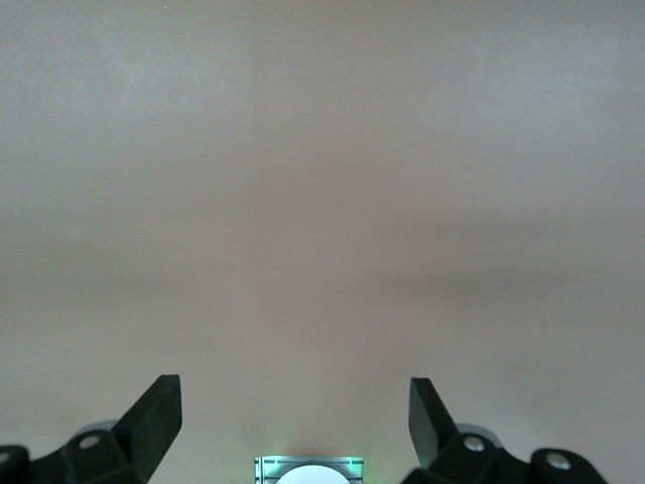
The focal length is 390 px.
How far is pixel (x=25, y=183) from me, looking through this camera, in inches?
The depth is 21.8 inches.
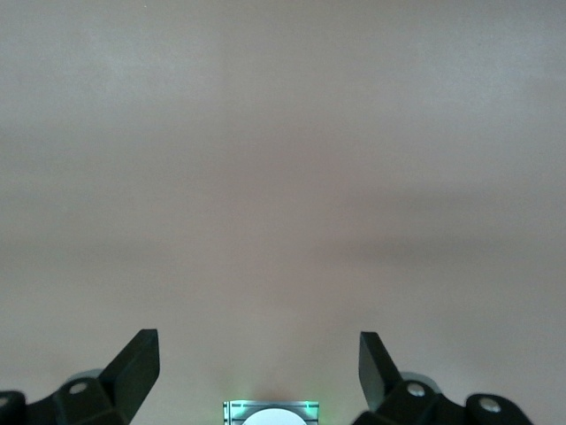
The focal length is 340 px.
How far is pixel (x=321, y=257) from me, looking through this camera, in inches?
The depth is 23.9 inches.
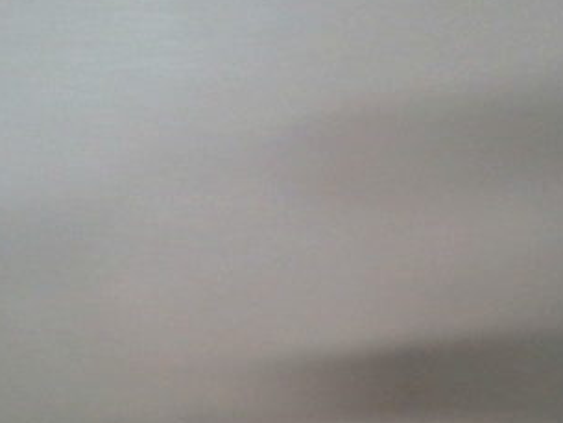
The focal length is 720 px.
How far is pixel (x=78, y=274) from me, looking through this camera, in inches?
The depth is 10.4 inches.
